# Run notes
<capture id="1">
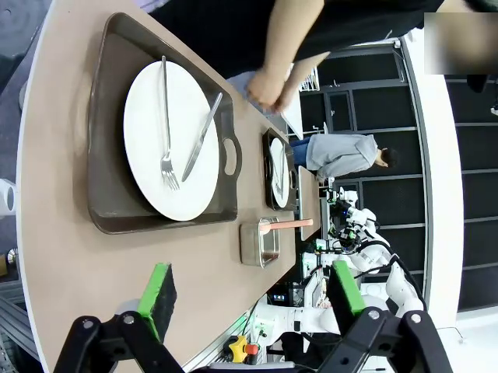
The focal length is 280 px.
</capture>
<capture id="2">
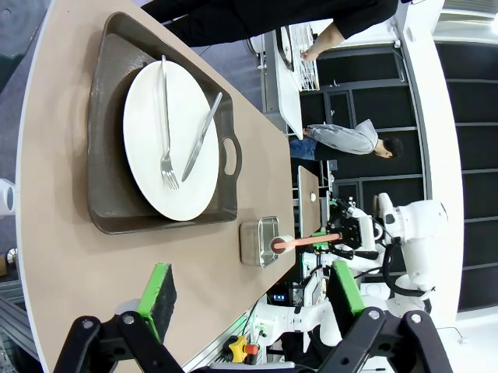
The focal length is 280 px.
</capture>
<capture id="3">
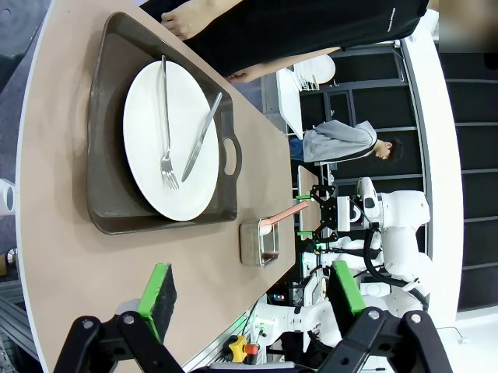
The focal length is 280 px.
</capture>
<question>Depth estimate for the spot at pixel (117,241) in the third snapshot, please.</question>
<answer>32.7 centimetres.</answer>
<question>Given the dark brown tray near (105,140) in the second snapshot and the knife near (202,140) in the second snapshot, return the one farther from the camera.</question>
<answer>My answer is the knife.</answer>
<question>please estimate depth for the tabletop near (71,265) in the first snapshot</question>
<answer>Depth: 25.8 centimetres.</answer>
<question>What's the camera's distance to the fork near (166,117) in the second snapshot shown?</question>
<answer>It's about 41.0 centimetres away.</answer>
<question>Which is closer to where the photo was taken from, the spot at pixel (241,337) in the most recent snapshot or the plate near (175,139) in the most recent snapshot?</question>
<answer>The plate near (175,139) in the most recent snapshot is nearer the lens.</answer>
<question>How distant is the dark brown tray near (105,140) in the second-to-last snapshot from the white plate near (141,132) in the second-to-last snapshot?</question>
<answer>approx 5.9 centimetres</answer>
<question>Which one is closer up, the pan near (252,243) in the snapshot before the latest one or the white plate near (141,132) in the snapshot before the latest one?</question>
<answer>The closer one is the white plate.</answer>
